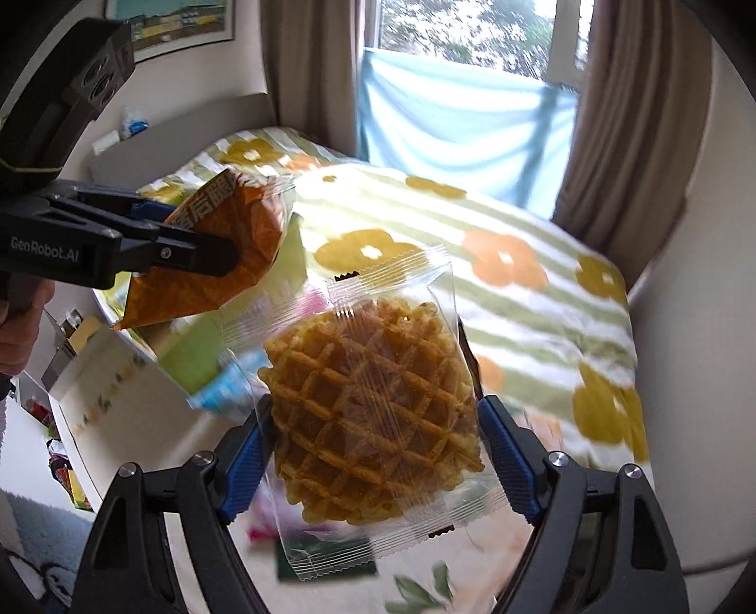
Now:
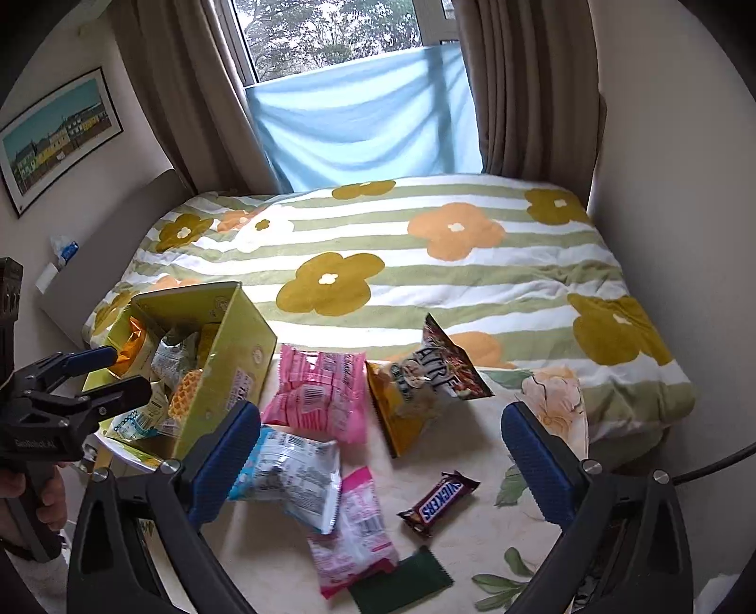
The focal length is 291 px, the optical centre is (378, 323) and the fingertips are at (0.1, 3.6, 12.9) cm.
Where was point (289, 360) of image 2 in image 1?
[314, 302]
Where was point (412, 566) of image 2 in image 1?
[344, 546]
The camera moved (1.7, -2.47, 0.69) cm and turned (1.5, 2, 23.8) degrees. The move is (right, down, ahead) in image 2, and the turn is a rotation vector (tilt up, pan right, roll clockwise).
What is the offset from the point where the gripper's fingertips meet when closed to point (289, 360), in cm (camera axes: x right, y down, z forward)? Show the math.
Same point in image 1: (314, 302)
Lens distortion: small
With the camera's turn undone = (314, 302) rotated by (-1.5, -2, -23.8) degrees = (302, 339)
Disparity in y = 339 - 360 = -21 px
Pixels from centre = 339 - 323 = 16 px
Depth = (focal length * move down - pixels from centre * move ahead) / disparity = (291 * (-2.47) - 16 * 0.69) / (-21) = (-718.77 - 11.04) / (-21) = -729.81 / (-21) = 34.8 cm
Right of the camera ≈ -11.1 cm
Down from the camera ≈ 4.7 cm
Offset = (right, down, depth) - fingertips = (-11.1, 4.7, 34.8) - (0.1, 3.6, 12.9) = (-11.2, 1.1, 21.9) cm
Would closing now pinch that exact spot? no
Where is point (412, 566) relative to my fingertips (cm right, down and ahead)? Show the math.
Same point in image 1: (344, 546)
Lens distortion: too large to triangulate
Depth ≈ 20.8 cm
Right of the camera ≈ 3.4 cm
Down from the camera ≈ 23.8 cm
Offset = (right, down, depth) - fingertips = (3.4, 23.8, 20.8) - (0.1, 3.6, 12.9) = (3.3, 20.2, 7.9) cm
Would closing now pinch that exact spot? no
